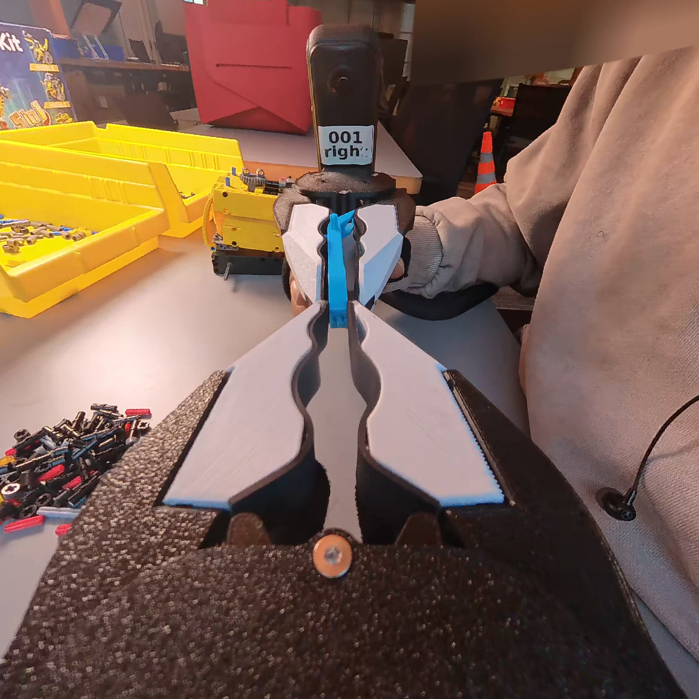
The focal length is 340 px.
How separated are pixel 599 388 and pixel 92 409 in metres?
0.33

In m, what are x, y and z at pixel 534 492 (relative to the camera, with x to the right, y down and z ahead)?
(0.036, 0.028, 0.067)

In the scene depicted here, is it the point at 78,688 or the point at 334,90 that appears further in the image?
the point at 334,90

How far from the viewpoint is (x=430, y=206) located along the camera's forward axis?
37.5 cm

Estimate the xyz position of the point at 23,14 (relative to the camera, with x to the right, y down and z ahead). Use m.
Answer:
(-0.481, -0.493, 0.476)

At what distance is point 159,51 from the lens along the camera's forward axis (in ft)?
9.71

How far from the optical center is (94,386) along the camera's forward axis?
258 mm

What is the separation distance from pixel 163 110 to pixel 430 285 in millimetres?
1075

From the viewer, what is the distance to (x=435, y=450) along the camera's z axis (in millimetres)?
75

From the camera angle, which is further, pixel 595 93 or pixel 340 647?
pixel 595 93

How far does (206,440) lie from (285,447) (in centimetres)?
1.8

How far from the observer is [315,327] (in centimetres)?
11.8

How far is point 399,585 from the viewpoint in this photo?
0.05 m

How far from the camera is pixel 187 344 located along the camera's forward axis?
306 millimetres

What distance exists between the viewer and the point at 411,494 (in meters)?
0.07

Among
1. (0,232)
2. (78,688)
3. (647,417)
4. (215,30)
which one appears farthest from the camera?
(215,30)

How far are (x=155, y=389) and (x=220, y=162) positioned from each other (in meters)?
0.49
